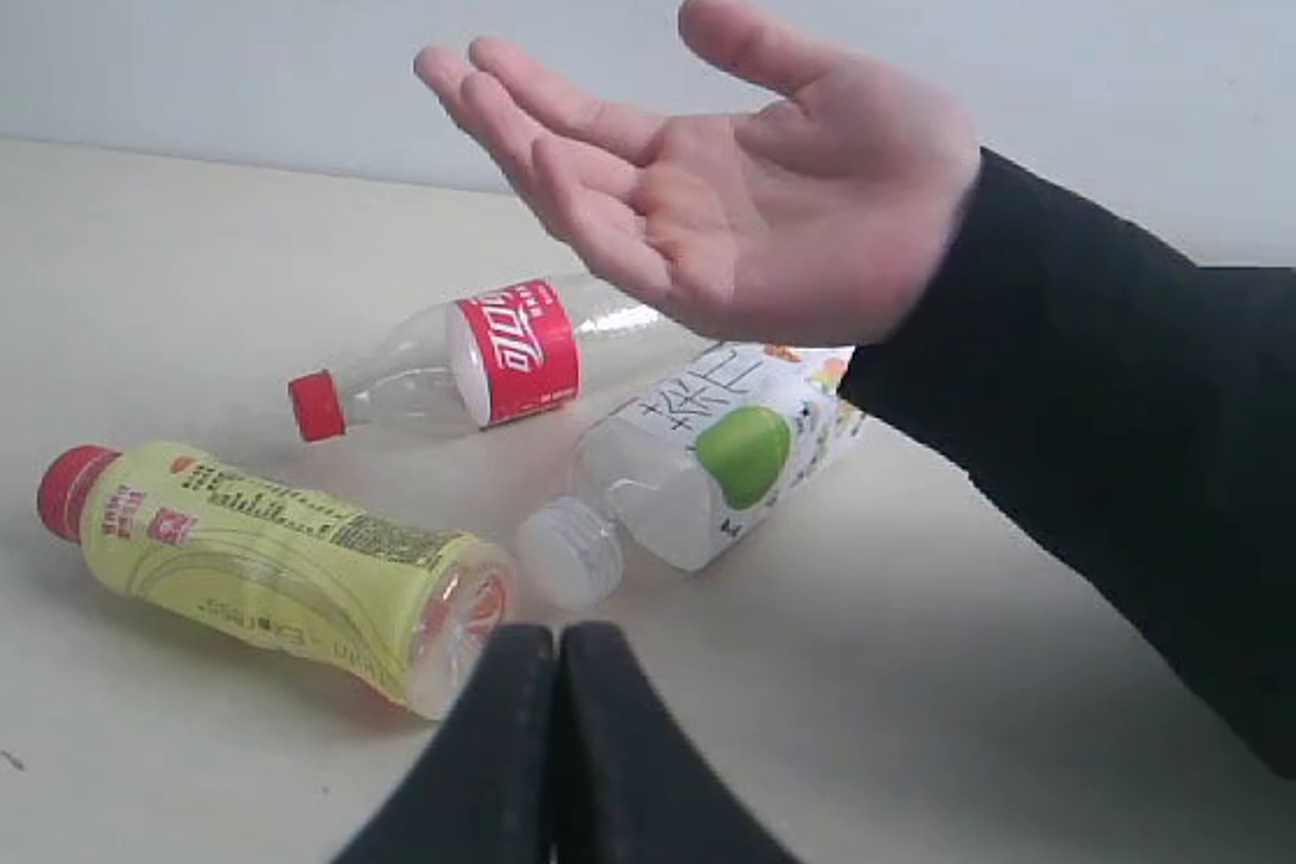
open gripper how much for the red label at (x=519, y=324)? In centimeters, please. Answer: roughly 4.6 cm
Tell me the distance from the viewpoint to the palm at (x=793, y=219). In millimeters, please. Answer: roughly 318 mm
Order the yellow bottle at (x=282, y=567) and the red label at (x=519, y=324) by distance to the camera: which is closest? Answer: the yellow bottle
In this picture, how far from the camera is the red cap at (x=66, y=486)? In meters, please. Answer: roughly 0.464 m
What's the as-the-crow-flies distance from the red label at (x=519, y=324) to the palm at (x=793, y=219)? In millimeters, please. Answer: roughly 239 mm
